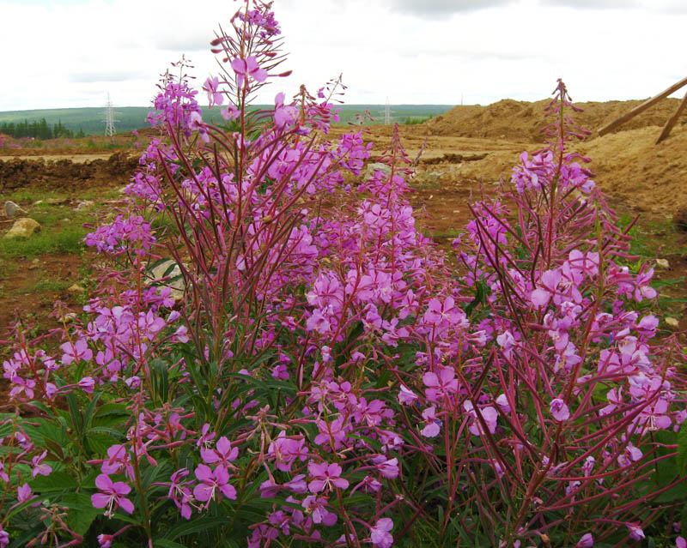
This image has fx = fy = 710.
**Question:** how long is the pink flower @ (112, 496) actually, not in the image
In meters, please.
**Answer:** 0.032 metres

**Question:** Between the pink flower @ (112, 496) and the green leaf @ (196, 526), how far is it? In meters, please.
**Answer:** 0.065 metres

